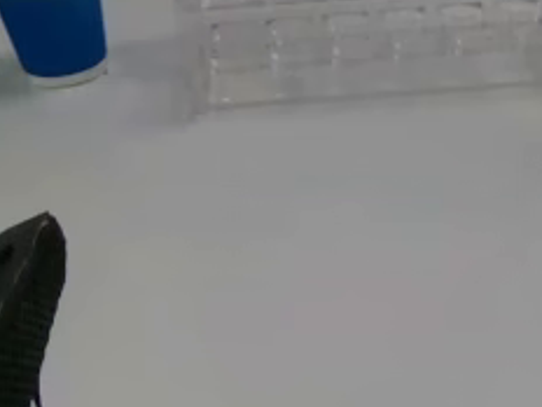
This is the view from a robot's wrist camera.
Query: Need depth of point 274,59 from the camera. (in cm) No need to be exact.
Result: 46 cm.
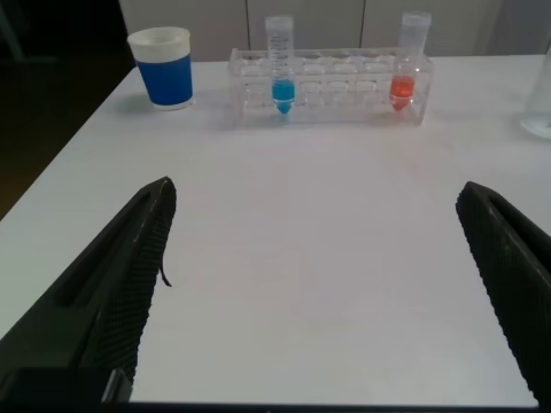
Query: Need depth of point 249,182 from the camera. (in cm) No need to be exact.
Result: 38 cm.
